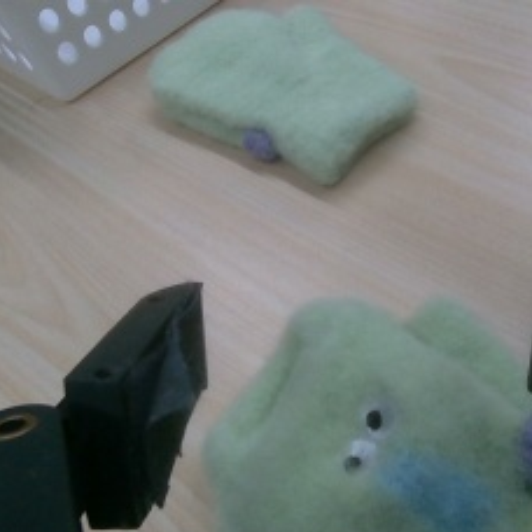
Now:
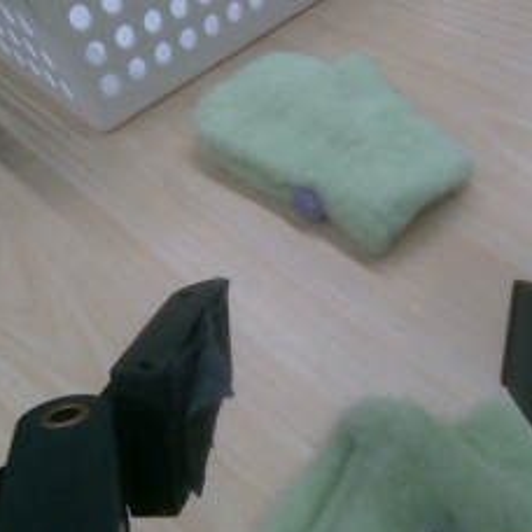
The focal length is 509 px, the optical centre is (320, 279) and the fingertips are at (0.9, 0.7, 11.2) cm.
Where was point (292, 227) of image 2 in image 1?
[248, 170]
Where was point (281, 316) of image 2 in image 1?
[238, 248]
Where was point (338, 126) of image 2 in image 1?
[284, 68]
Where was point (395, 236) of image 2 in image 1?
[344, 166]
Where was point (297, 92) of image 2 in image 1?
[245, 42]
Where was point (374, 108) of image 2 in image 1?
[320, 51]
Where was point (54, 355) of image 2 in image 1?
[23, 301]
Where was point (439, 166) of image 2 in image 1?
[383, 96]
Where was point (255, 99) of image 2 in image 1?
[206, 52]
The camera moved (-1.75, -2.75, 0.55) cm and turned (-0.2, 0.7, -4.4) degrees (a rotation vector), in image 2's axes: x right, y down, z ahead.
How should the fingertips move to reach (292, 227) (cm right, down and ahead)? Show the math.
Match in image 1: (248, 170)
Lens distortion: small
With the camera's turn undone = (248, 170) rotated by (0.2, -0.7, 4.4) degrees = (250, 162)
Parallax in y = 162 - 227 = -65 px
Pixels from centre = 162 - 279 = -117 px
Depth = (focal length * move down - pixels from centre * move ahead) / parallax = (509 * (-2.75) - (-117) * 0.55) / (-65) = (-1399.75 - (-64.35)) / (-65) = -1335.4 / (-65) = 20.5 cm
Right of the camera = (x - centre x) * depth / focal length = (292 - 320) * 20.5 / 509 = -1.1 cm
Down from the camera = (y - centre y) * depth / focal length = (227 - 279) * 20.5 / 509 = -2.1 cm
From the fingertips = (right, down, depth) - fingertips = (-1.1, -2.1, 20.5) - (0.9, 0.7, 11.2) = (-2.0, -2.8, 9.3) cm
If I closed now, would that point be between the fingertips? no
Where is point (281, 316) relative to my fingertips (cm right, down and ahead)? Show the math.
Match in image 1: (238, 248)
Lens distortion: small
With the camera's turn undone = (238, 248) rotated by (0.2, -0.7, 4.4) degrees = (234, 240)
Parallax in y = 240 - 316 = -76 px
Pixels from centre = 240 - 279 = -39 px
Depth = (focal length * move down - pixels from centre * move ahead) / parallax = (509 * (-2.75) - (-39) * 0.55) / (-76) = (-1399.75 - (-21.45)) / (-76) = -1378.3 / (-76) = 18.1 cm
Right of the camera = (x - centre x) * depth / focal length = (281 - 320) * 18.1 / 509 = -1.4 cm
Down from the camera = (y - centre y) * depth / focal length = (316 - 279) * 18.1 / 509 = 1.3 cm
From the fingertips = (right, down, depth) - fingertips = (-1.4, 1.3, 18.1) - (0.9, 0.7, 11.2) = (-2.3, 0.6, 6.9) cm
If I closed now, would that point be between the fingertips? no
